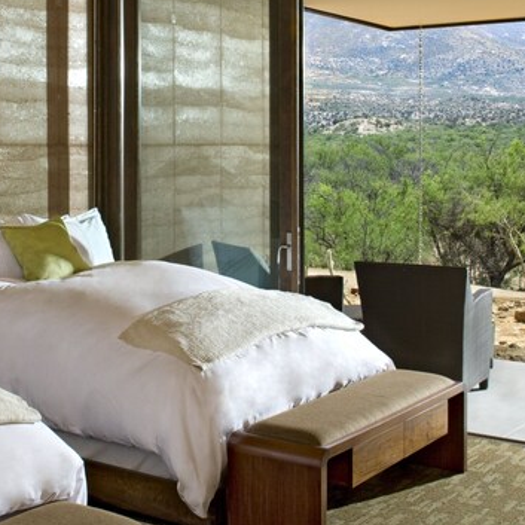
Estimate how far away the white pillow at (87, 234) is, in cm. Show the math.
Edges: (79, 212), (100, 266)
True size: about 30.3 cm
Size in pixels = sqrt((100 - 79)^2 + (266 - 212)^2) = 58 px
Focal length: about 1130 px
Depth = focal length * true size / size in pixels = 1130 * 30.3 / 58 = 590.3 cm
